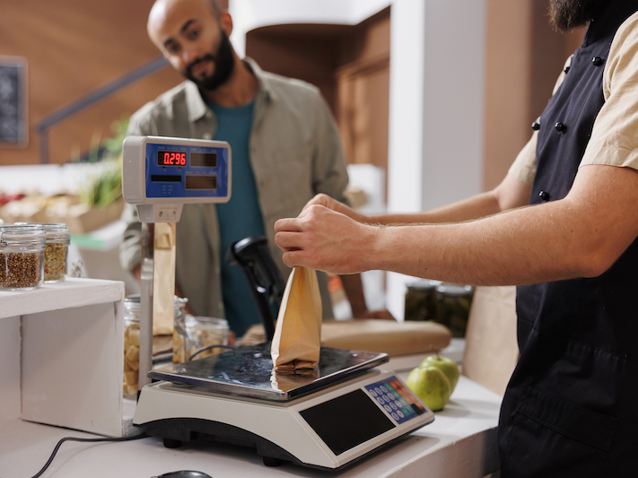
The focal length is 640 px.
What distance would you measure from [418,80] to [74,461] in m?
2.26

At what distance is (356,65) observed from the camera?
13.1 ft

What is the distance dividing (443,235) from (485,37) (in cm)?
224

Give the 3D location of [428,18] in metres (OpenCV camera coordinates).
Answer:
(0.46, -0.94, 2.73)

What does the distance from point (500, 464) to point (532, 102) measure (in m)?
2.09

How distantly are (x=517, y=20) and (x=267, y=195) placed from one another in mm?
1459

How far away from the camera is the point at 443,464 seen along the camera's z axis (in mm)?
966

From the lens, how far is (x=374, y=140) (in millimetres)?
3872

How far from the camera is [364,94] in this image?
3.99 metres

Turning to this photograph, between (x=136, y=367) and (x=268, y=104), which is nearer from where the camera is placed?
(x=136, y=367)

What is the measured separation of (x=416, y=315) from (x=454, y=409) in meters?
0.49

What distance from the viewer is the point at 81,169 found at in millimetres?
3421

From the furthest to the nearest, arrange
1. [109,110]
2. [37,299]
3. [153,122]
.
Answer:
[109,110] → [153,122] → [37,299]

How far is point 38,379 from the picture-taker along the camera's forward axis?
1063mm

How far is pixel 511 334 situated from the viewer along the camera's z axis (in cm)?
127

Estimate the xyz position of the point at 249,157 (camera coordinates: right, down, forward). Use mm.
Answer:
(-232, -271, 2124)

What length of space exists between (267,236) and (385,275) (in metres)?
1.62

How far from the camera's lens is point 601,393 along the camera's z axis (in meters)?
0.88

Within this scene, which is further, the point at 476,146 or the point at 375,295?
the point at 375,295

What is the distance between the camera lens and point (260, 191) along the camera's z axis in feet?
6.86

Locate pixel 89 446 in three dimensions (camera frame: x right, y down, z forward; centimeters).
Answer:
(-34, 31, 95)

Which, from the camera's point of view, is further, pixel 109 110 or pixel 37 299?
pixel 109 110

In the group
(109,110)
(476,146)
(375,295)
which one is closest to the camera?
(476,146)
